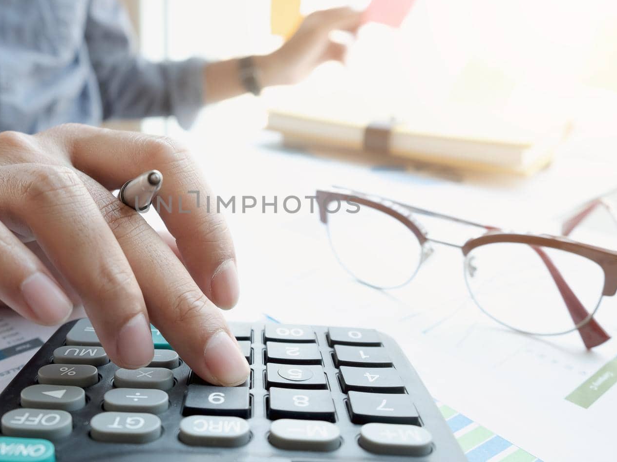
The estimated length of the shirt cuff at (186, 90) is 11.7 cm.
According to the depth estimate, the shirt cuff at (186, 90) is 119.6 cm from the camera.
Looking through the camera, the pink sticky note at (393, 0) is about 97.3 cm away.
